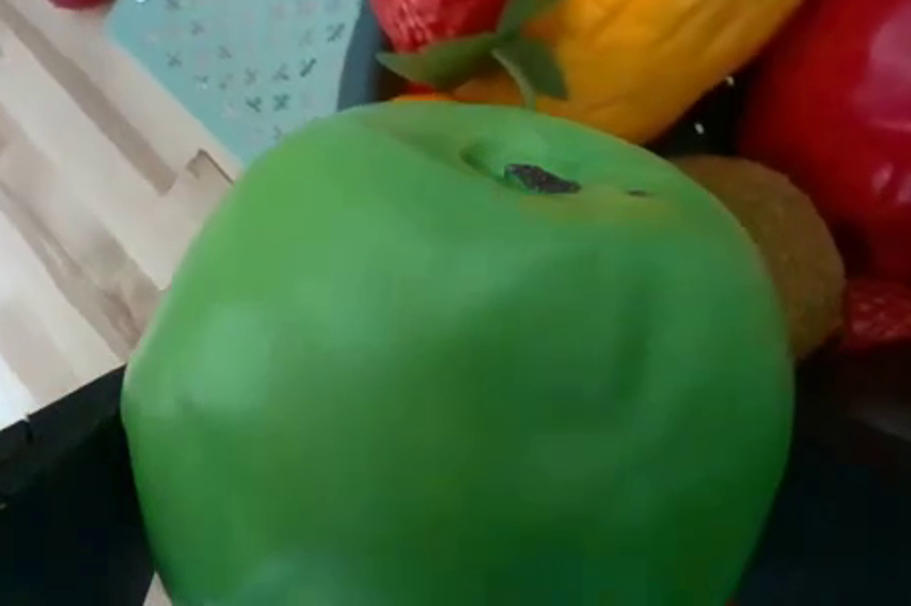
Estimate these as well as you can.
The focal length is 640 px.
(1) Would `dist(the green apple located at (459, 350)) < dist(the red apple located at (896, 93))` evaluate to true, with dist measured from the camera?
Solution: yes
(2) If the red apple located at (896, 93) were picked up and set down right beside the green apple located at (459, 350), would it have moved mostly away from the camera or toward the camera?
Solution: toward the camera
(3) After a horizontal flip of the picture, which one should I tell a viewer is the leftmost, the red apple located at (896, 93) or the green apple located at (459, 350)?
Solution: the red apple
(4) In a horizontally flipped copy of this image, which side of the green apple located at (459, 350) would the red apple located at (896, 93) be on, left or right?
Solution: left
